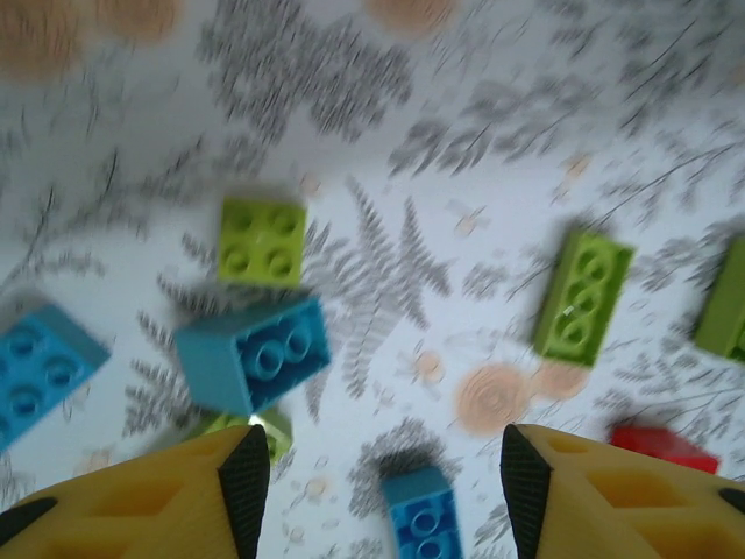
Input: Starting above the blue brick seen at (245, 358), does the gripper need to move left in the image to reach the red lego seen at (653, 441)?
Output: no
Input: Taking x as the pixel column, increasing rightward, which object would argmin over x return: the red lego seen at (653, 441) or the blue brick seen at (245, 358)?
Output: the blue brick
